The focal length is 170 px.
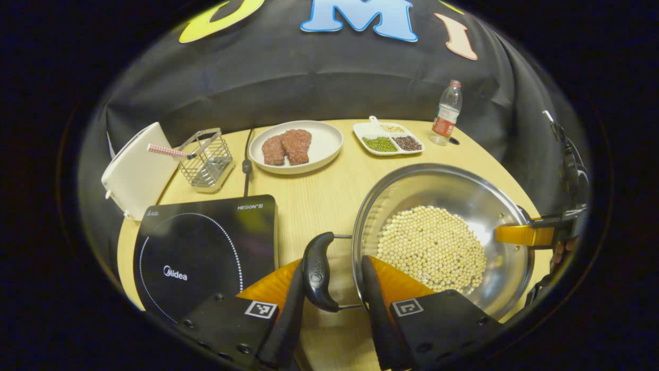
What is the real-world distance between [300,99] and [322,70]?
112 mm

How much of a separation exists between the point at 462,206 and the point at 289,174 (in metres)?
0.30

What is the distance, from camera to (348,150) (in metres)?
0.35

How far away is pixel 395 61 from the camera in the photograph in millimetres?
329

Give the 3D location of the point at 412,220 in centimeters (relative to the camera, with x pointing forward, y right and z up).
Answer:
(20.5, 11.2, -5.4)

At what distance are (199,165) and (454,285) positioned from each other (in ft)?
1.80

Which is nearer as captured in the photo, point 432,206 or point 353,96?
point 432,206

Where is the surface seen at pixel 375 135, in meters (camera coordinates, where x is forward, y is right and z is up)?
(0.368, 0.105, 0.130)

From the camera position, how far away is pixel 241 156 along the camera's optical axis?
0.35 m

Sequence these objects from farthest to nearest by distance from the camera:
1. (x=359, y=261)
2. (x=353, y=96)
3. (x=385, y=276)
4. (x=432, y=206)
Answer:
1. (x=353, y=96)
2. (x=432, y=206)
3. (x=359, y=261)
4. (x=385, y=276)

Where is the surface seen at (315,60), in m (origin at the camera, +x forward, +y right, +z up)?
(0.321, -0.036, 0.362)

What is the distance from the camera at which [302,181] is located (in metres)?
0.29

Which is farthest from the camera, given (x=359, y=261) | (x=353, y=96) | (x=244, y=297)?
(x=353, y=96)

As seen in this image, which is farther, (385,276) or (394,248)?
(394,248)

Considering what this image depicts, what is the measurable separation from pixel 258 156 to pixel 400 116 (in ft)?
1.50

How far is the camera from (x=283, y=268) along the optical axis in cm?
11.8

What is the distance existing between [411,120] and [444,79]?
0.745ft

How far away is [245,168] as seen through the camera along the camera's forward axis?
27.0cm

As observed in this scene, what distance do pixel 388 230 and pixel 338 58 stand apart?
0.46 metres

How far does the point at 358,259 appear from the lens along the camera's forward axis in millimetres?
122

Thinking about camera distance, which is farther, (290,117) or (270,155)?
(290,117)

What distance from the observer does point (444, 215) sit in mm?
208

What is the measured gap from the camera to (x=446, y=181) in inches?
8.01
